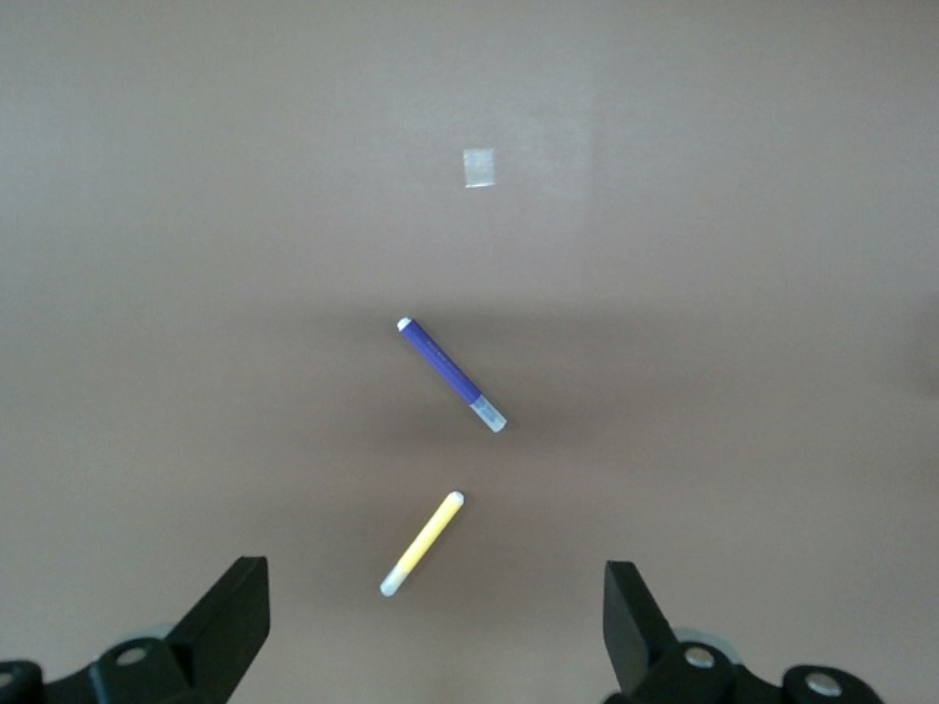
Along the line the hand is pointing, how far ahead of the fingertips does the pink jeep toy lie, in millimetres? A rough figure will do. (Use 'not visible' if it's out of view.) not visible
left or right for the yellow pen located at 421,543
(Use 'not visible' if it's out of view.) Left
